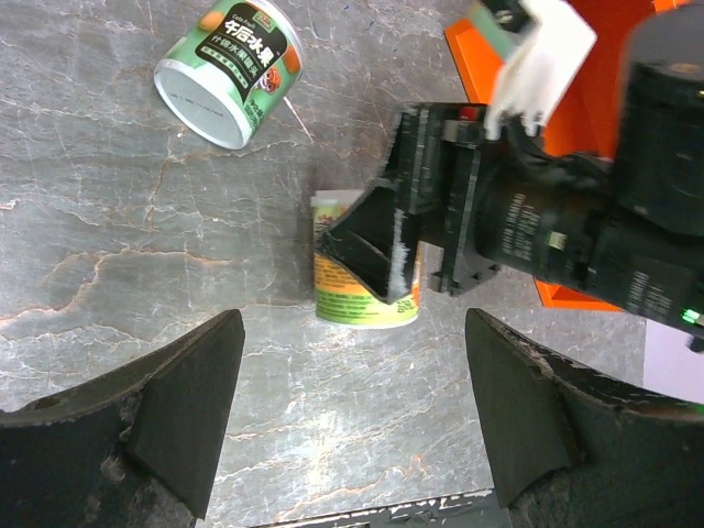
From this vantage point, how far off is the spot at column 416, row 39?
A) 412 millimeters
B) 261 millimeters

A) 412 millimeters

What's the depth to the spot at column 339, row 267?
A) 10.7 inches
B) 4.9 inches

A) 10.7 inches

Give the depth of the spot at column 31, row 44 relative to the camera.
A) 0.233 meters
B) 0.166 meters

A) 0.233 meters

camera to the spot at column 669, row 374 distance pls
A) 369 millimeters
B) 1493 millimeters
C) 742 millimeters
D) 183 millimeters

C) 742 millimeters

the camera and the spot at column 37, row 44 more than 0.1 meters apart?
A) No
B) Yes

B) Yes

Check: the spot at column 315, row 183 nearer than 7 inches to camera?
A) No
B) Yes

A) No

